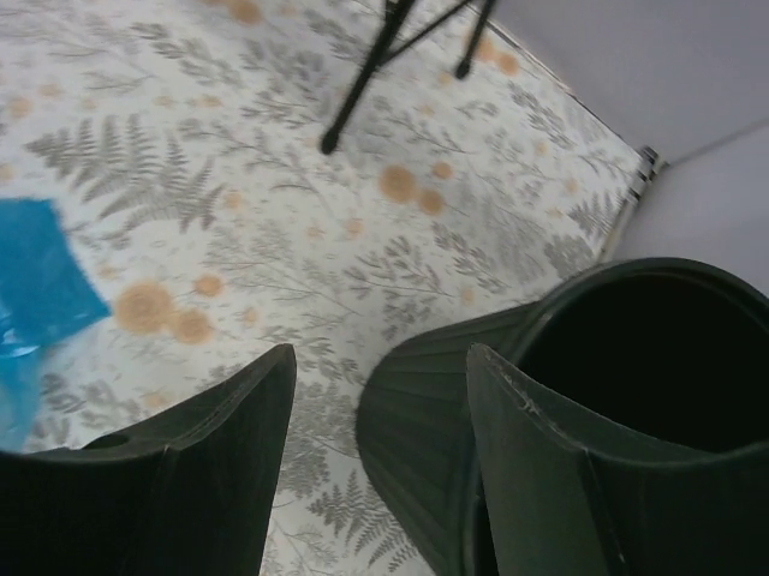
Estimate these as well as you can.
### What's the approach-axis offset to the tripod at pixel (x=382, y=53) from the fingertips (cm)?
28.7 cm

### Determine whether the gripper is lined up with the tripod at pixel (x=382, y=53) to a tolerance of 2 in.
yep

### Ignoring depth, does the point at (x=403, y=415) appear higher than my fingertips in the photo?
nope

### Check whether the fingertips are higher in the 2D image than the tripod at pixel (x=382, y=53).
nope

